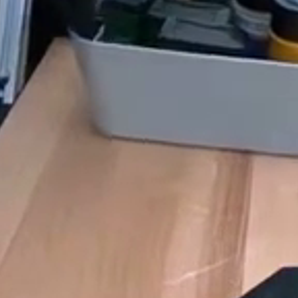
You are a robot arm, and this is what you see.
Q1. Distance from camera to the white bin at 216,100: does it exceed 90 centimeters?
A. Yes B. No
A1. B

